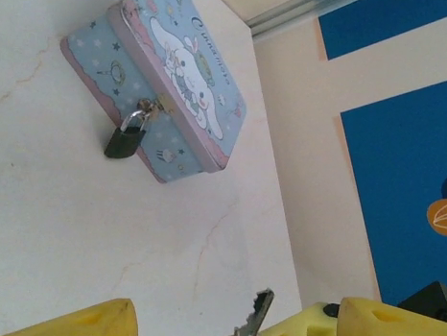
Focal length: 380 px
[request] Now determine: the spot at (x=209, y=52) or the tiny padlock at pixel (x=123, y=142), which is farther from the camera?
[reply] the spot at (x=209, y=52)
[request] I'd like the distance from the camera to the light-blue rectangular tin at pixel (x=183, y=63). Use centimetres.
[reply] 35.5cm
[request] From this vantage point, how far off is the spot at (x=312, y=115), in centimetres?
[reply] 75.3cm
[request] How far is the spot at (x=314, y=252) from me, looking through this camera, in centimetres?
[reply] 71.7cm
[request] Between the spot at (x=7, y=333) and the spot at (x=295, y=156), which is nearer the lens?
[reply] the spot at (x=7, y=333)
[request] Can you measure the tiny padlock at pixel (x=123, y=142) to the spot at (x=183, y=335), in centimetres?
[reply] 19.8cm
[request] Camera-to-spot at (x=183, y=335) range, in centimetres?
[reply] 37.0cm
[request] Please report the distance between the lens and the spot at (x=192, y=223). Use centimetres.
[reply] 43.4cm
